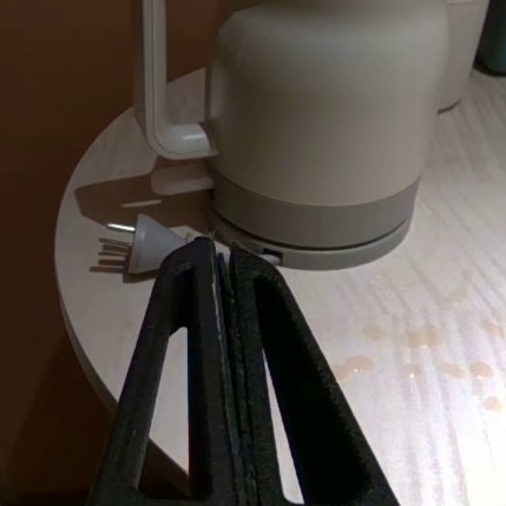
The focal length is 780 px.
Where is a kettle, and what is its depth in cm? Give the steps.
Location: (323, 72)
Endpoints: (138, 58), (439, 95)
Size in pixels = √((439 − 138)² + (95 − 58)²) = 303 px
Actual size ≈ 17.5 cm
Depth = focal length × actual size ÷ size in pixels = 780 × 17.5 ÷ 303 = 45.0 cm
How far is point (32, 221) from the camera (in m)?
0.873
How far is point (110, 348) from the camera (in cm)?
42.9
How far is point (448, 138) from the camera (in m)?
0.620
